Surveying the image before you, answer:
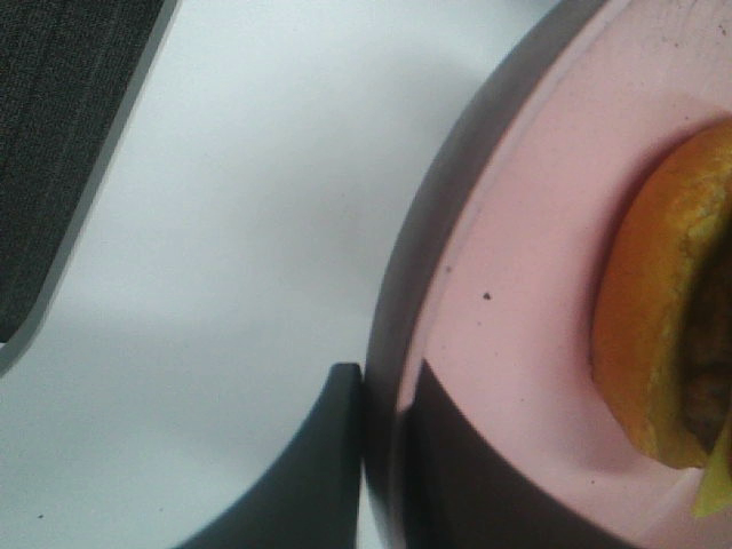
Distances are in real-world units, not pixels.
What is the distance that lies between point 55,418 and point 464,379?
0.148 meters

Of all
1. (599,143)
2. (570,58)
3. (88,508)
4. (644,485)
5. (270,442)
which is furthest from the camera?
(270,442)

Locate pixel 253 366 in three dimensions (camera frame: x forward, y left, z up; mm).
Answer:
(238, 47, -47)

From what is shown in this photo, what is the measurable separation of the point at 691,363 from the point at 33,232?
7.65 inches

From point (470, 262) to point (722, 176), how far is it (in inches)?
2.50

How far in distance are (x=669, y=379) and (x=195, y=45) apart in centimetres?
17.1

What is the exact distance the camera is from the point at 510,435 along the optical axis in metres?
0.139

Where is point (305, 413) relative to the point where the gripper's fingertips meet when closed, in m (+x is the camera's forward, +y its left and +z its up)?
(0.141, 0.028, -0.042)

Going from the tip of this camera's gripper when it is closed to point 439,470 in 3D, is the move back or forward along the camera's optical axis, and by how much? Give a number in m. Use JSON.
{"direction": "back", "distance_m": 0.043}

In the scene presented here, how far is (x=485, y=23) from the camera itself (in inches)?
10.30

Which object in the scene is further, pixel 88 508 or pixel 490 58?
pixel 490 58

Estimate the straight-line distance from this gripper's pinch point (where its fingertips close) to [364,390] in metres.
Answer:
0.019

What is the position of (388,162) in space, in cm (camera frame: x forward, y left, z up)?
(24.9, -1.0, 3.9)

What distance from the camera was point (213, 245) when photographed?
0.212 metres

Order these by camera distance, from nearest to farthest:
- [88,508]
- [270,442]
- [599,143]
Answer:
[599,143] < [88,508] < [270,442]

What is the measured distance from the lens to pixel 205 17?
0.191 meters

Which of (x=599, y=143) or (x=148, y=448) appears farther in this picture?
(x=148, y=448)

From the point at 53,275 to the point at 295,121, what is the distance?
99 millimetres

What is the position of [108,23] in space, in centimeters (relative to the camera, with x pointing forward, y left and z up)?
(18.5, 8.3, 7.4)

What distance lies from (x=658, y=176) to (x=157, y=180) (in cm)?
15.1

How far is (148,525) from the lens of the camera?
0.747 ft

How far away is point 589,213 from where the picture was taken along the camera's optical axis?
136 millimetres

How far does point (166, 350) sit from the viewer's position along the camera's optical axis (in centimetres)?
21.4

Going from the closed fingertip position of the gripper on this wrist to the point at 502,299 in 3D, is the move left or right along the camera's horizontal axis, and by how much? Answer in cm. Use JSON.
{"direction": "right", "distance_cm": 3.1}

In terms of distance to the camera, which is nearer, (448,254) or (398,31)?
(448,254)

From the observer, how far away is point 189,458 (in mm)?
232

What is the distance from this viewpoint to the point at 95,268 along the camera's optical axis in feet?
0.629
